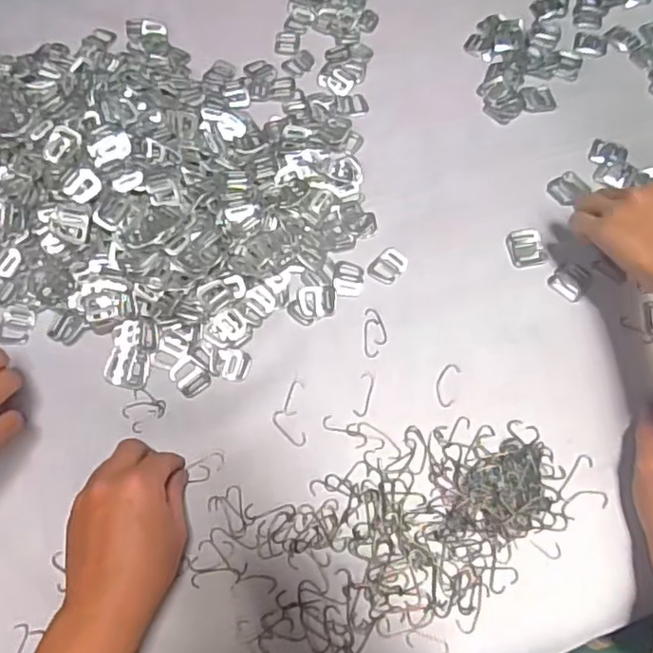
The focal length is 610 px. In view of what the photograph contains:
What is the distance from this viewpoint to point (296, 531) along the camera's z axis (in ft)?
1.490

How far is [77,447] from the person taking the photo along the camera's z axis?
46.5 centimetres

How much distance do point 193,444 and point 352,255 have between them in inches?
8.40

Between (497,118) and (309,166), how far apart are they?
205 mm

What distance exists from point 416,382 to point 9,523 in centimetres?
32.3

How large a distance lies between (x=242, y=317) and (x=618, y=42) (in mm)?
516

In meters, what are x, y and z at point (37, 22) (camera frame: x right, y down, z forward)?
(-0.303, -0.319, 0.633)

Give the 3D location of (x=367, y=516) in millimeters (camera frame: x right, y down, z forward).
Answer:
(31, 143, 462)

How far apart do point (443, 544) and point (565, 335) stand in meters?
0.206

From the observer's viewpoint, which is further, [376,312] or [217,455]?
[376,312]

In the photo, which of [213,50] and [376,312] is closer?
[376,312]

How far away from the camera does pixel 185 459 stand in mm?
468

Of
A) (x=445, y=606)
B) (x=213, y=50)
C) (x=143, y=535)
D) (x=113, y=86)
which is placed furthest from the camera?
(x=213, y=50)

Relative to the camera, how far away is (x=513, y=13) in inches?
26.49

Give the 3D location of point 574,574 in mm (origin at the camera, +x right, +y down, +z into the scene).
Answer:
(181, 181, 451)

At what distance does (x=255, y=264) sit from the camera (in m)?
0.523

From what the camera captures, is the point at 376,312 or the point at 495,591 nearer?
the point at 495,591

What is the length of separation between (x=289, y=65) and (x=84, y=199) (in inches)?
10.43

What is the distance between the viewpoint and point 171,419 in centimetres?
48.2

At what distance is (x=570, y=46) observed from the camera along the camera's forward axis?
65.8cm

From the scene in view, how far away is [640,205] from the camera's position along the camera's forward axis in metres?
0.471

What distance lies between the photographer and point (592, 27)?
67.2 centimetres

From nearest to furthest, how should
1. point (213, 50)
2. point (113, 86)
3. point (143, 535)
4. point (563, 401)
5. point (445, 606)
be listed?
point (143, 535), point (445, 606), point (563, 401), point (113, 86), point (213, 50)
